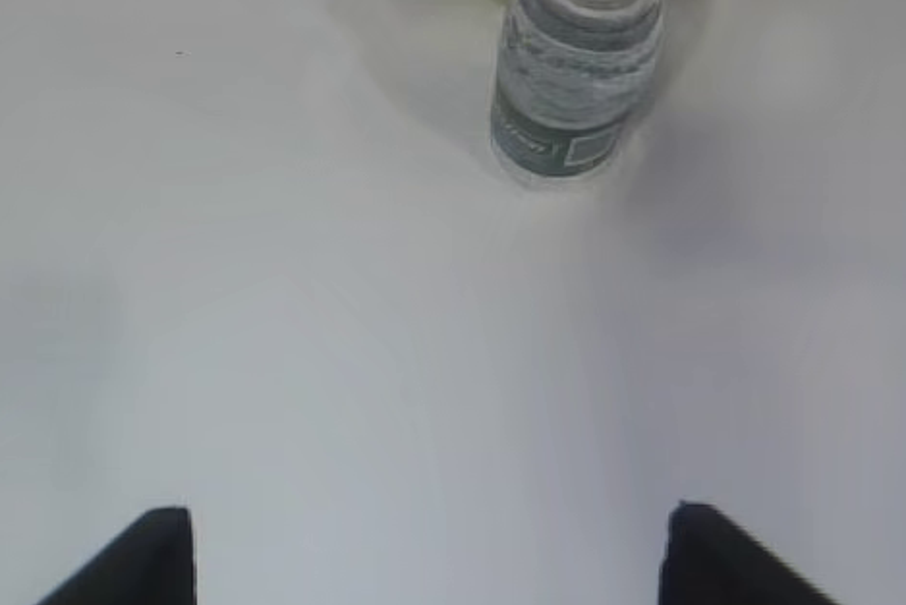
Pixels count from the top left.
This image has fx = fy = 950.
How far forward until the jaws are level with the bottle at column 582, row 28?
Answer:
23.7 cm more.
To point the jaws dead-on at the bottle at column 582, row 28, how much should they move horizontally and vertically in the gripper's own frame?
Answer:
You'd move 5.4 cm right and 5.1 cm up.
